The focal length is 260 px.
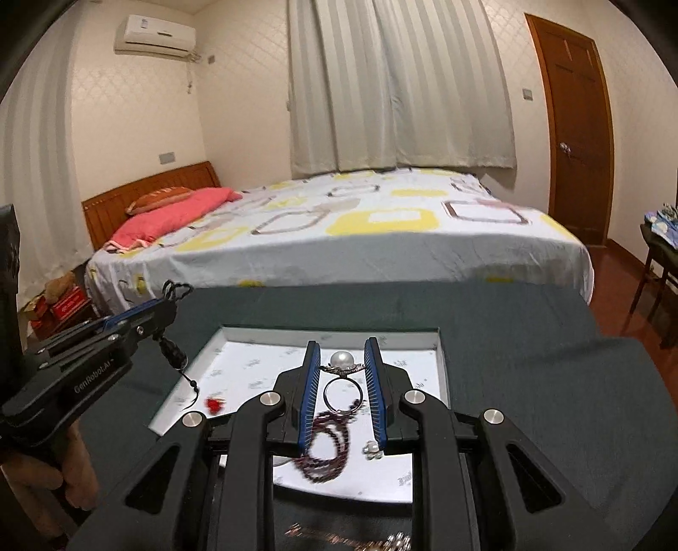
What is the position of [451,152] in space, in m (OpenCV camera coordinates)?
(0.736, -0.893, 1.485)

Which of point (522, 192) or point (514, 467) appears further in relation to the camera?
point (522, 192)

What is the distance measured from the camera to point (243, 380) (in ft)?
1.025

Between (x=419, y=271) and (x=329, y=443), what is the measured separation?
1.240 ft

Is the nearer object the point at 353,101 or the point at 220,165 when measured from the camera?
the point at 353,101

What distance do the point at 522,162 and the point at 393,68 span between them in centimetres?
114.8

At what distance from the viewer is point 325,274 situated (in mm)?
563

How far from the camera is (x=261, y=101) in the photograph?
5.386 feet

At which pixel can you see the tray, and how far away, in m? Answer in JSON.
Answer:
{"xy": [441, 360], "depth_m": 0.273}

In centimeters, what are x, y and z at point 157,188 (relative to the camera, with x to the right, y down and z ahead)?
(-134.6, -69.4, 143.7)

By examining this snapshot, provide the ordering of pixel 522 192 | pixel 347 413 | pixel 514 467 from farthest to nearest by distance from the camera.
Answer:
1. pixel 522 192
2. pixel 347 413
3. pixel 514 467

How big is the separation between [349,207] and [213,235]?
47.3cm

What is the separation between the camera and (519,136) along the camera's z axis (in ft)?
4.399

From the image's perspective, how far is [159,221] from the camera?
1062mm

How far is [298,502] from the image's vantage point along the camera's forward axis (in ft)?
0.556

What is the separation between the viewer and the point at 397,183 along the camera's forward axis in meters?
1.160

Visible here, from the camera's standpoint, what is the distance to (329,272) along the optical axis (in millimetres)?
561

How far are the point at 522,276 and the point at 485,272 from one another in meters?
0.090

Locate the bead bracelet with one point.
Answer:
(326, 449)
